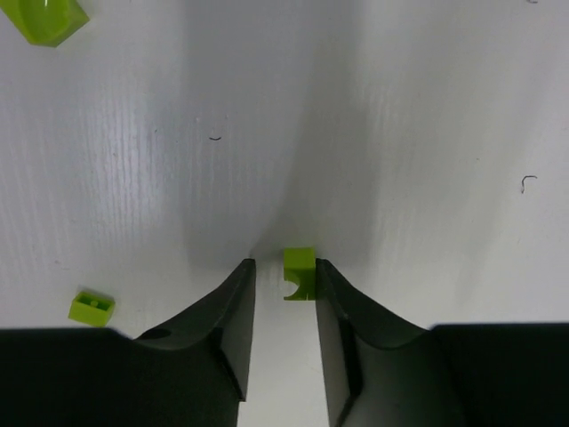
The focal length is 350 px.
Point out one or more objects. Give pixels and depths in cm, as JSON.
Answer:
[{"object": "white desk", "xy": [427, 107], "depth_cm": 12.7}]

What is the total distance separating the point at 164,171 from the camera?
134 millimetres

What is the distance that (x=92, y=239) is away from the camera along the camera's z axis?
0.473 ft

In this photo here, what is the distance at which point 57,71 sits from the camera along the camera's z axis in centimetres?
11.9

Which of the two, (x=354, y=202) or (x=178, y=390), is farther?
(x=354, y=202)

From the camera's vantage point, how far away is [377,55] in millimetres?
120

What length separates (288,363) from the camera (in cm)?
17.4

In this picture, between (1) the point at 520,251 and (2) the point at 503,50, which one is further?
(1) the point at 520,251

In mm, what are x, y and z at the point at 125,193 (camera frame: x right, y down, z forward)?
(-65, -10, 137)

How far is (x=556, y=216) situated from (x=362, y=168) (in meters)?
0.087

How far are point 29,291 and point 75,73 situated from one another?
9.8cm

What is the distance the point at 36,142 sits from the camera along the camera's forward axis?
5.03 inches

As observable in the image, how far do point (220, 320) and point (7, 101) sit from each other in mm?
113

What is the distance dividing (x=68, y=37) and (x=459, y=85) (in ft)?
0.444

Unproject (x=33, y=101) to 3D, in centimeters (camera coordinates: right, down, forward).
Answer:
(-9.1, -4.1, 12.2)

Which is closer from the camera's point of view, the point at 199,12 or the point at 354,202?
the point at 199,12

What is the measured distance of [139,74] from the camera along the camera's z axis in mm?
120

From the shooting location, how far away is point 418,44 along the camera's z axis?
0.390ft
